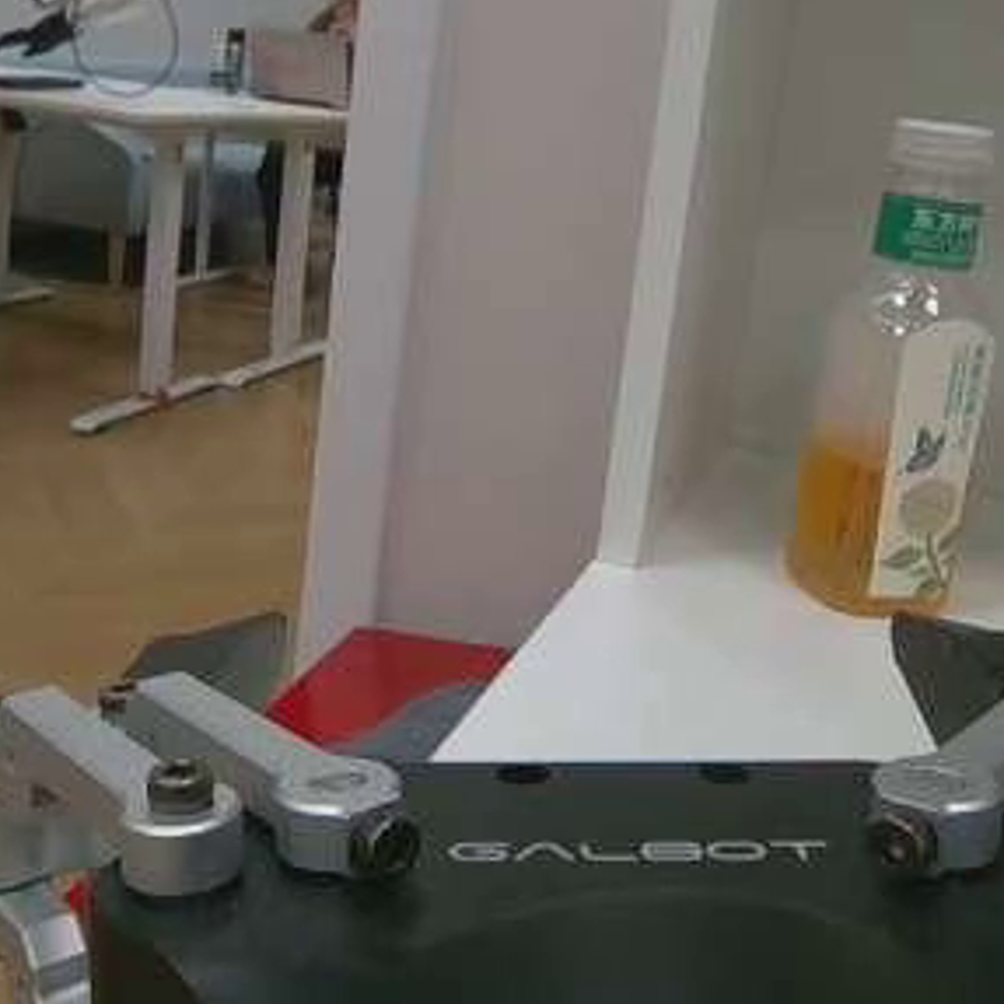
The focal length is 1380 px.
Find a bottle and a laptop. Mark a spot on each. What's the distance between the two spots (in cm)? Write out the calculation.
Bottle: pixel (911, 344), depth ~ 54.3 cm
Laptop: pixel (295, 64), depth ~ 442.1 cm
Offset in the image plane ~ 122.5 cm
Depth offset = 442.1 - 54.3 = 387.8 cm
Distance = sqrt(offset in the image plane**2 + depth offset**2) = sqrt(122.5**2 + 387.8**2) = 406.7 cm
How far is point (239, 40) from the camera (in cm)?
471.6
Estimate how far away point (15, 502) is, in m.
2.651
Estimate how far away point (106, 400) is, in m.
3.376
